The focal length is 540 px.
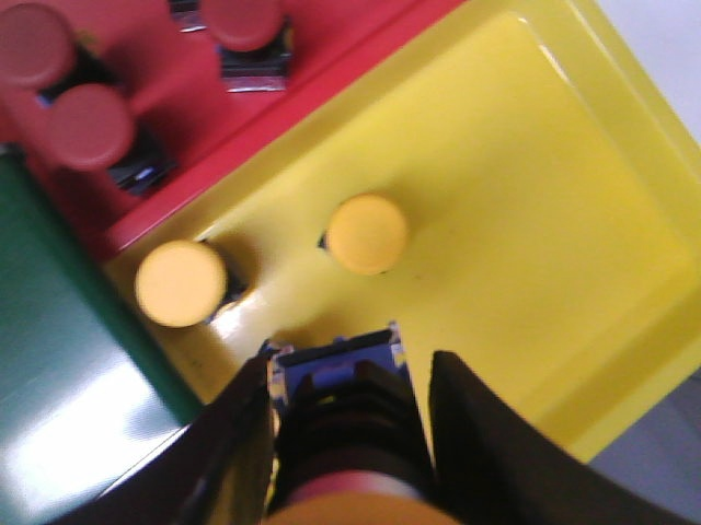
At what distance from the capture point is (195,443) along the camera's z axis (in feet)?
0.263

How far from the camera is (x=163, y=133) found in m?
0.317

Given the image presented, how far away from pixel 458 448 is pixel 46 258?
0.218 meters

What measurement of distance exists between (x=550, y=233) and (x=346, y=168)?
13.1 centimetres

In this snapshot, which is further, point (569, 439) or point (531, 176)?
point (531, 176)

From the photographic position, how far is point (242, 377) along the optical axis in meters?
0.101

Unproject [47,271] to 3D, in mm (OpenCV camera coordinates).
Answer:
(-134, 10, 243)

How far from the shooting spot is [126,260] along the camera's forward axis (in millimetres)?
292

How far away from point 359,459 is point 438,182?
0.851 feet

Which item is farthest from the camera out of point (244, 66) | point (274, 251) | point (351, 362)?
point (274, 251)

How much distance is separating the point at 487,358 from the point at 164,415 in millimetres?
187

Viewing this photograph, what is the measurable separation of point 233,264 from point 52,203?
0.096 metres

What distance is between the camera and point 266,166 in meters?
0.310

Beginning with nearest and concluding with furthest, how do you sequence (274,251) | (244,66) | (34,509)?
1. (34,509)
2. (244,66)
3. (274,251)

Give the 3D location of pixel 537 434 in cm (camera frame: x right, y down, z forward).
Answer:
(2.9, 2.8, 8.2)

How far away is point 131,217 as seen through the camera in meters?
0.284

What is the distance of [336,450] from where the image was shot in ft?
0.299

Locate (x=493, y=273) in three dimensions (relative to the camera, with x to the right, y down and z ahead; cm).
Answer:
(8.9, 1.5, 32.9)

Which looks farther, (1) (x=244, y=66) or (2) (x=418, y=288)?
(2) (x=418, y=288)

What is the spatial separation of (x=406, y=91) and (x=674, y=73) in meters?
0.170

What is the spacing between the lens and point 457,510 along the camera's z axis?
0.094 meters

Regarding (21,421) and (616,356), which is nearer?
(21,421)

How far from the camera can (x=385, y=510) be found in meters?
0.071
